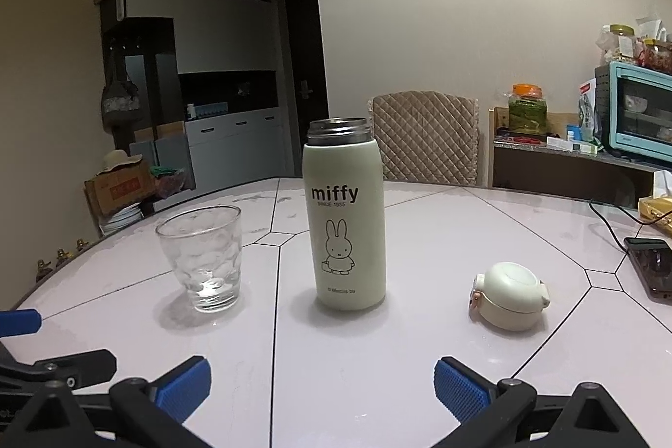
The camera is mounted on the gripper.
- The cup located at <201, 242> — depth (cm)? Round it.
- 30 centimeters, roughly.
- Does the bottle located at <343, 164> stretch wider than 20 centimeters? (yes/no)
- no
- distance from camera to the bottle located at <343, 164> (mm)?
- Around 266 millimeters.
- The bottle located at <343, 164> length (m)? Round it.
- 0.16 meters or so.
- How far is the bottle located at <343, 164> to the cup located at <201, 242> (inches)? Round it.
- Around 5 inches, point to point.
